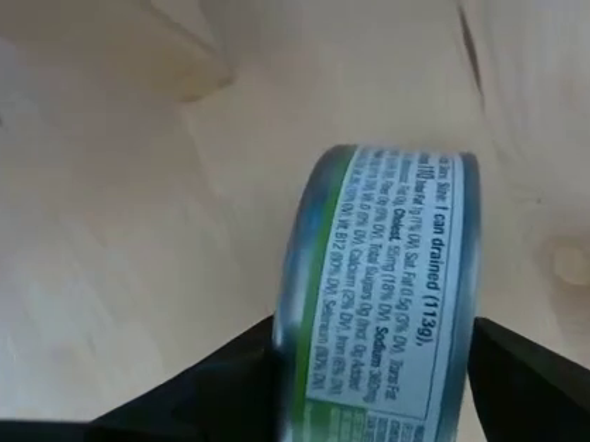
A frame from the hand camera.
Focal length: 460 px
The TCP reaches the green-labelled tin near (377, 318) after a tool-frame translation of 2 millimeters left, 16 millimeters up and 20 millimeters back.
